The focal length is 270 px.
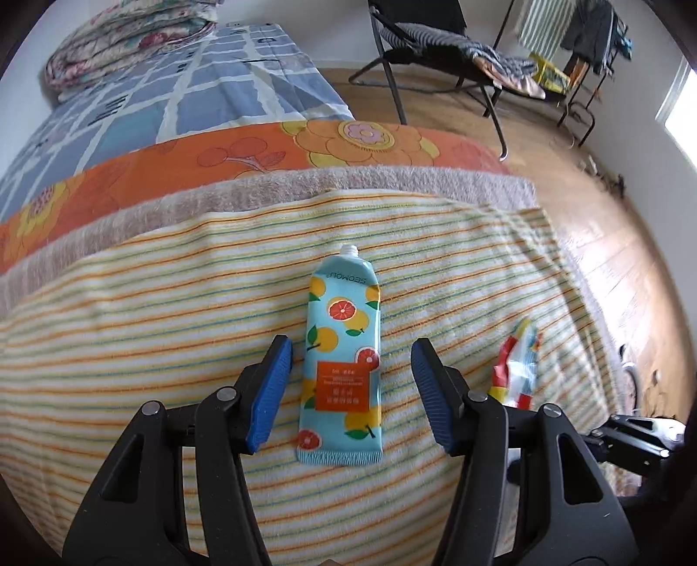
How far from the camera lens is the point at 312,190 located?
0.17m

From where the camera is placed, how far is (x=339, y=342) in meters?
0.12

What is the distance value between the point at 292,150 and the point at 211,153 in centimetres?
7.6

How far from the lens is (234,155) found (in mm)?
202

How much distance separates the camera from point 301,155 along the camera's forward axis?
0.22m

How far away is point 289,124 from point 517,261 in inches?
9.90

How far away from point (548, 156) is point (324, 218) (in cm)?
165.5

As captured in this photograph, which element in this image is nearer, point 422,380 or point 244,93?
point 422,380

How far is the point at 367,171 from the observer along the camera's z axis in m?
0.19

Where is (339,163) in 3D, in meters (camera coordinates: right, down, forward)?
(-0.009, -0.098, 0.221)

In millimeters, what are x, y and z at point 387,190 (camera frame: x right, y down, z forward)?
(27, -60, 182)

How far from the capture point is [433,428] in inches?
3.16

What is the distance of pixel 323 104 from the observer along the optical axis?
11.55 inches

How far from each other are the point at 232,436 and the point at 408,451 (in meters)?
0.09

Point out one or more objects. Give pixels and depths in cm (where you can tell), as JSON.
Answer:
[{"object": "striped towel", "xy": [130, 348], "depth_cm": 10.0}, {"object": "black folding chair", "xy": [421, 12]}, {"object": "blue checked cover", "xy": [174, 87], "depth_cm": 32.6}, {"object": "orange flowered sheet", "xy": [260, 153], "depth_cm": 20.9}]

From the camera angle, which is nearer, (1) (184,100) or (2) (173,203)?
(2) (173,203)

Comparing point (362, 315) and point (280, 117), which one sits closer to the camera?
point (362, 315)

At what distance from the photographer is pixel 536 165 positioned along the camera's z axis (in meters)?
1.01
